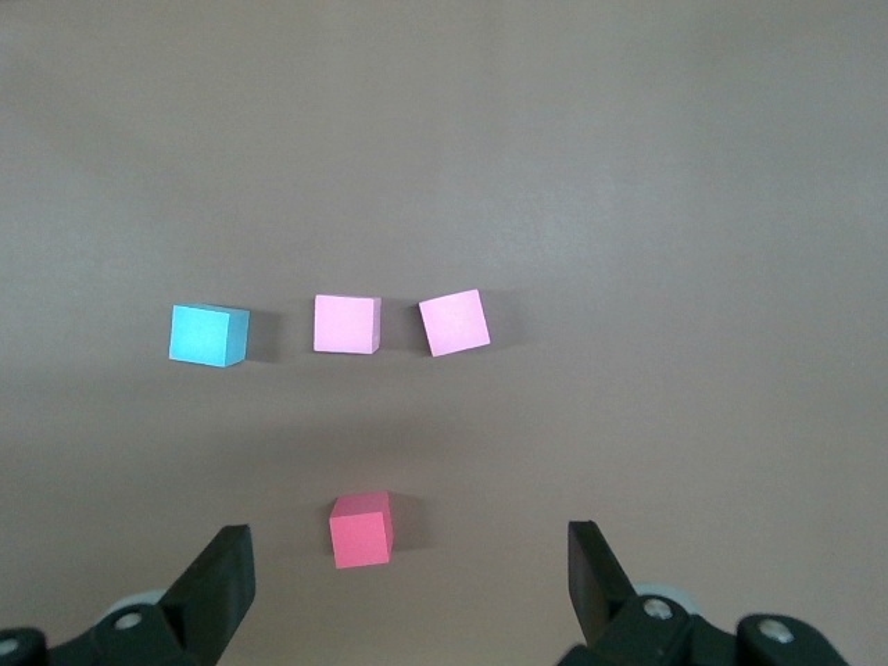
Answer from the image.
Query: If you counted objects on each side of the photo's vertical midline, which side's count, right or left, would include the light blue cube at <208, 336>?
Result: Left.
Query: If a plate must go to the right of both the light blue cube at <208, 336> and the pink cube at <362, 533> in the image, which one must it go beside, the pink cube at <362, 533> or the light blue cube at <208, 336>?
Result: The pink cube.
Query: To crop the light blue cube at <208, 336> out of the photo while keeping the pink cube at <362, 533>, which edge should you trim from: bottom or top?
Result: Top.
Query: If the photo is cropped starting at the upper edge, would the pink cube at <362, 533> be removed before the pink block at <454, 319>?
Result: No.
